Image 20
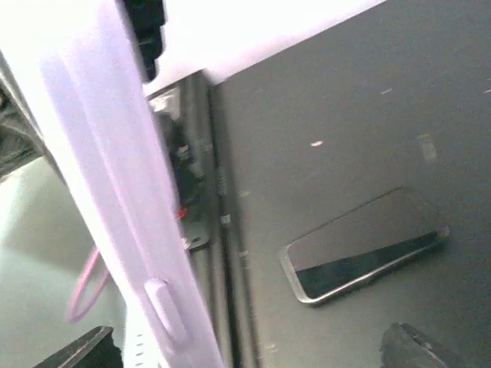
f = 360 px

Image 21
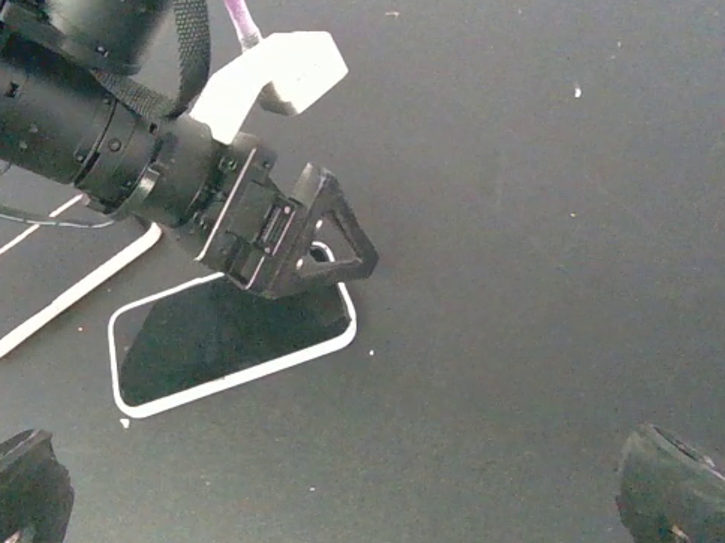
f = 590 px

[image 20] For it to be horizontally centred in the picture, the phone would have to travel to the left.
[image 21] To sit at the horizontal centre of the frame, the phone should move right.
